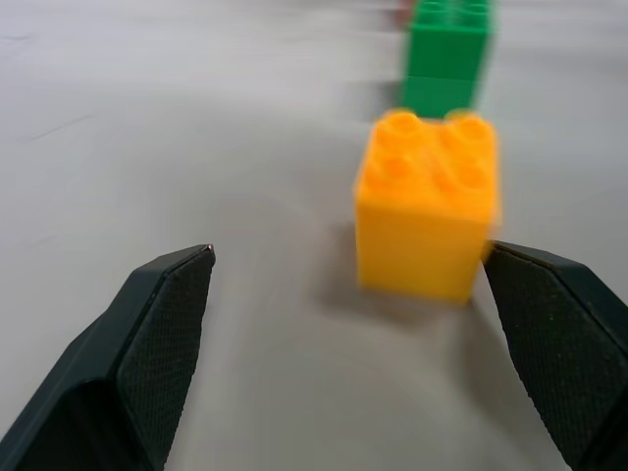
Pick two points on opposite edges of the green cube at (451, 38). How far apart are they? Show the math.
Physical size ≈ 3.0 cm
Opposite edges: (409, 36), (490, 41)
Size in the image = √((490 − 409)² + (41 − 36)²) = 81 px
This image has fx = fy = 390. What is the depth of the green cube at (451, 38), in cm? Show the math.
Distance = focal length × physical size / size in the image = 390 × 3.0 / 81 = 14.4 cm
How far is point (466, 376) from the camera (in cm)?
9.8
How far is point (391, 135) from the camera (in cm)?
10.3
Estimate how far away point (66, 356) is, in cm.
5.9
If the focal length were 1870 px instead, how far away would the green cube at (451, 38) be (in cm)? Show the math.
Distance = focal length × physical size / size in the image = 1870 × 3.0 / 81 = 69.3 cm
